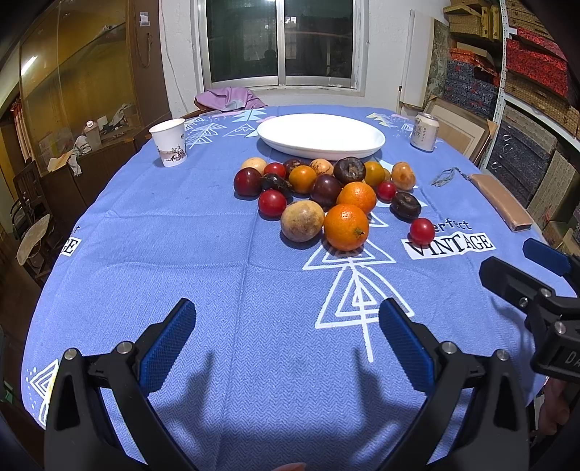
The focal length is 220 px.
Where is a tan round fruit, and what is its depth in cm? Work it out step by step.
Location: (302, 221)
Edges: (280, 221), (323, 221)
Size in the image = 323 - 280 = 43 px
True size ≈ 4.2 cm
Distance = focal length * true size / size in the image = 220 * 4.2 / 43 = 21.5 cm
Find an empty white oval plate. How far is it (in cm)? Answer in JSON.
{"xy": [321, 136], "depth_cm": 44.2}
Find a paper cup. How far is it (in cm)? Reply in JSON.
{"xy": [168, 142], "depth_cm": 34.5}
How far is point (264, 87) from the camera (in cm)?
127.2
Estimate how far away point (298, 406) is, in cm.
12.0
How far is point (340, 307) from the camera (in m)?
0.17
